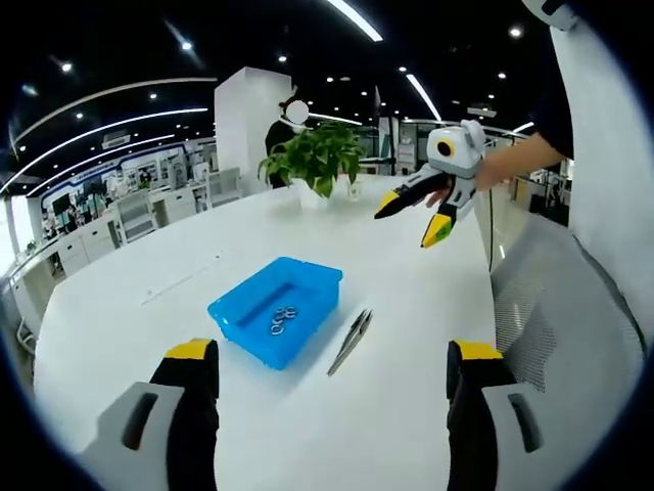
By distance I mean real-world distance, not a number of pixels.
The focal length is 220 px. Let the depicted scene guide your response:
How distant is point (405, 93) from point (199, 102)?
4669mm

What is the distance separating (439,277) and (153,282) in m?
0.628

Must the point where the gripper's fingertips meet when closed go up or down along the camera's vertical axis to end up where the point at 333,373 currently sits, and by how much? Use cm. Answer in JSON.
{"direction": "down", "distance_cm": 8.6}

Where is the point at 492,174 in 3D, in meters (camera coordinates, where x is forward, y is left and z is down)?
(0.259, -0.255, -0.114)

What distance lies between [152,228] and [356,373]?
8.510ft

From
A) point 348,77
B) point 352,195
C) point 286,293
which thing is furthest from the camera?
point 348,77

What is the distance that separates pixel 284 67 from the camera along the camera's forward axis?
8.965ft

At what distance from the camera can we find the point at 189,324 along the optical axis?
0.275m

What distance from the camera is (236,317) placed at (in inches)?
11.13

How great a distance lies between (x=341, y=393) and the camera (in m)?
0.190

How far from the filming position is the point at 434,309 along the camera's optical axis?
0.980 feet

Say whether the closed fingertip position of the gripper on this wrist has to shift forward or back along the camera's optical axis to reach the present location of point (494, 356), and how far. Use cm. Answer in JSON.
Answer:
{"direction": "back", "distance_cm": 4.7}

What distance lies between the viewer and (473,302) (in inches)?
11.76

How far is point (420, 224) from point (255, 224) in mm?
545

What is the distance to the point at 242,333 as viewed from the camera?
0.207 meters

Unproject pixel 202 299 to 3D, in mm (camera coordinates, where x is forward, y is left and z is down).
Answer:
(338, 236, 97)

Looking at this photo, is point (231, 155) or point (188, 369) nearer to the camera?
point (188, 369)

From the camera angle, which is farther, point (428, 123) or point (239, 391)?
point (428, 123)

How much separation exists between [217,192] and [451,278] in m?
2.706

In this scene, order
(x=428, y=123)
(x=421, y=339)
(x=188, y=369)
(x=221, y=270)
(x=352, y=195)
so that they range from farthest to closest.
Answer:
(x=428, y=123) > (x=352, y=195) > (x=221, y=270) > (x=421, y=339) > (x=188, y=369)

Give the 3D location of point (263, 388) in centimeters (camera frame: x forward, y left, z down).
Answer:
(19.4, 7.6, 15.7)

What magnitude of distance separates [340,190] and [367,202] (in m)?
0.287

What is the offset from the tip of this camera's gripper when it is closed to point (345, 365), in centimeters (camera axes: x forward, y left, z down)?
(10.9, -1.3, 8.0)

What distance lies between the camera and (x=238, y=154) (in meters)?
2.891

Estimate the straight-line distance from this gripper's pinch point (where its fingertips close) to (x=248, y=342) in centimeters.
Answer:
13.5

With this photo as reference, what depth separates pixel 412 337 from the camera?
0.838ft
